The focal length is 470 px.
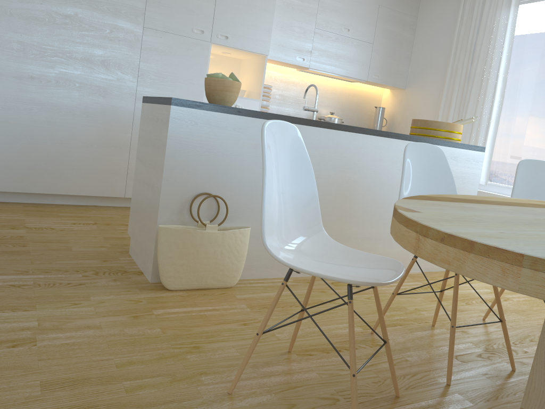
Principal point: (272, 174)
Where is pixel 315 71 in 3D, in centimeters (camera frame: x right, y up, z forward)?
(47, 113, 515)

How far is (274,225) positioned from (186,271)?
0.97 meters

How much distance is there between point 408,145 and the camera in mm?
2186

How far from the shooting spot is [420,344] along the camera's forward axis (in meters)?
2.12

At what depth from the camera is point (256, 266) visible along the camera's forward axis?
8.89 ft

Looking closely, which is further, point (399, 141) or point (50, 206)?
point (50, 206)

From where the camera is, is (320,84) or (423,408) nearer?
(423,408)

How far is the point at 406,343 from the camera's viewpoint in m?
2.11

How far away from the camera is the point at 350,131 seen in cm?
288

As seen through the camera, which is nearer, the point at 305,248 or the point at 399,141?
the point at 305,248

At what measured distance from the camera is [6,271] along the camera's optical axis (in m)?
2.29

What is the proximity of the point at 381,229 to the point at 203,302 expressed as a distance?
4.55 feet

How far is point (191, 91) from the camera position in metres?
4.21

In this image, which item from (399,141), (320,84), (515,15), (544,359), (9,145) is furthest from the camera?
(320,84)

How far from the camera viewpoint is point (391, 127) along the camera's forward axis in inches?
230

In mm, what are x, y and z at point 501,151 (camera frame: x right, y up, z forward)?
(2244, 228, 4624)

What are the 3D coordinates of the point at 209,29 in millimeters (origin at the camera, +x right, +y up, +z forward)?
(-558, 1301, 4206)

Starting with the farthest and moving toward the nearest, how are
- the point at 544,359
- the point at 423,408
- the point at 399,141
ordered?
1. the point at 399,141
2. the point at 423,408
3. the point at 544,359

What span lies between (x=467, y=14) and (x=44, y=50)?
4.07 metres

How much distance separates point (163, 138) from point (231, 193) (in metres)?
0.47

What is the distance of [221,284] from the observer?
2463mm

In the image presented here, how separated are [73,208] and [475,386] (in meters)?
3.18

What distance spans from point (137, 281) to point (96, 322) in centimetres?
51
